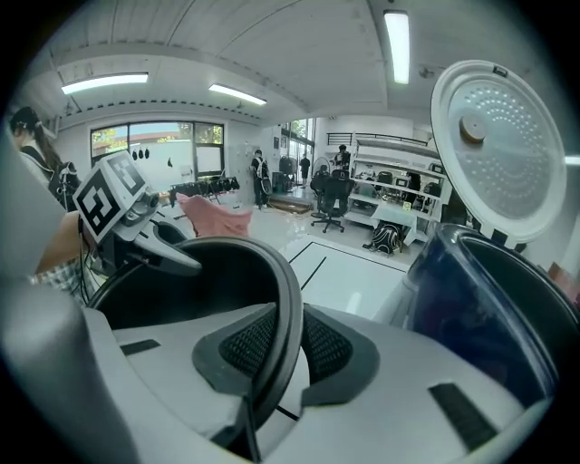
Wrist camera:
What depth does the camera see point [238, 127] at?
Approximately 3.12 m.
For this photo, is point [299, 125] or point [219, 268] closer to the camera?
Point [219, 268].
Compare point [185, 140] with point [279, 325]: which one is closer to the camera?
Point [279, 325].
